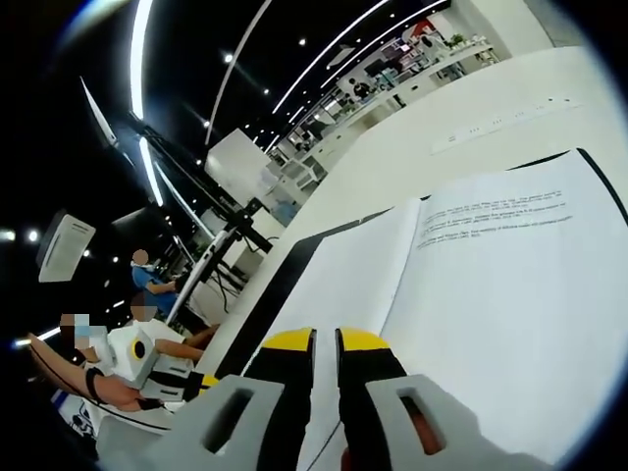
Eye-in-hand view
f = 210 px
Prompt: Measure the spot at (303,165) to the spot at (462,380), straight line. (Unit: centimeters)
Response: 322.9 centimeters

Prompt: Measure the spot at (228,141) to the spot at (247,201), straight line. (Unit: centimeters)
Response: 154.6 centimeters

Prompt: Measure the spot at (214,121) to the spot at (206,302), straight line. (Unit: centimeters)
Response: 374.3 centimeters

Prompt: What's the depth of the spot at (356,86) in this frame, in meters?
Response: 4.356 meters

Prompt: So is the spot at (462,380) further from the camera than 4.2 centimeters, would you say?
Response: yes

